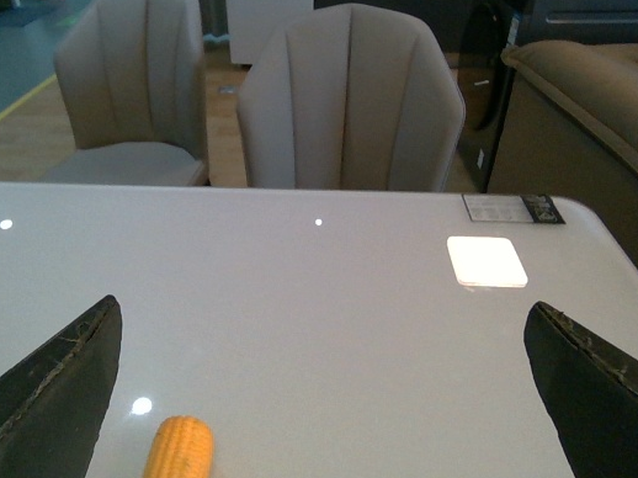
Query: left or right of the gripper, the corn located at column 181, row 450?
A) right
B) left
Result: B
Query: How deep is the corn located at column 181, row 450 relative to the fingertips, in the gripper's pointing direction?
A) 39 mm
B) 159 mm
C) 19 mm
D) 79 mm
Result: B
Query: in the cam frame, jaws up or down toward the corn located at column 181, row 450
A) up
B) down
Result: B
